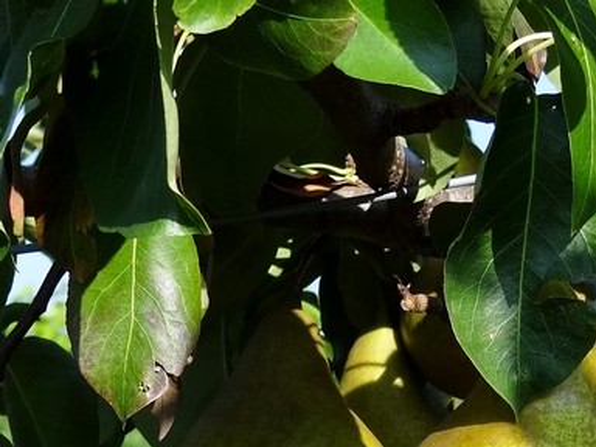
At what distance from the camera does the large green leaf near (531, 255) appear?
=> 0.622 meters.
